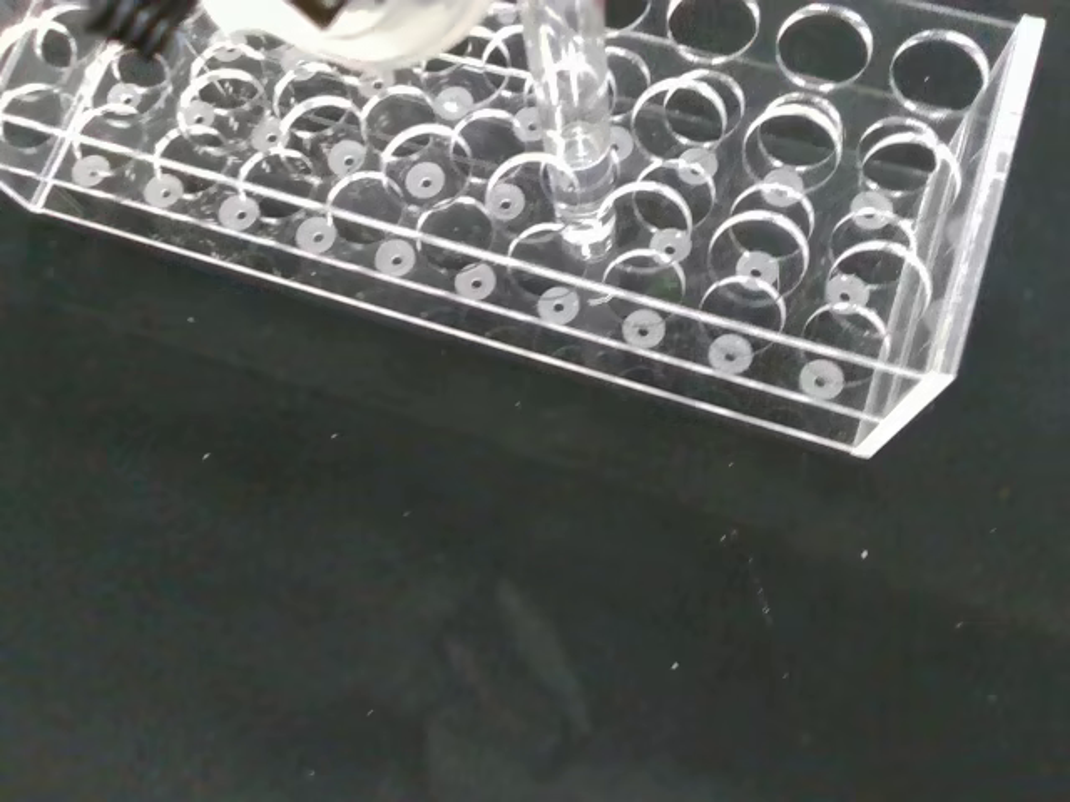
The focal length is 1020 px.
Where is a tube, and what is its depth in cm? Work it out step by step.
Position in the image: (569, 117)
Edge pixels: (542, 133), (610, 124)
Span in pixels = sqrt((610 - 542)^2 + (133 - 124)^2) = 69 px
True span ≈ 1.6 cm
Depth = focal length * true span / span in pixels = 1020 * 1.6 / 69 = 23.7 cm
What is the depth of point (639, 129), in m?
0.284
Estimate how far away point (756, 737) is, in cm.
24.5
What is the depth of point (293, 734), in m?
0.254
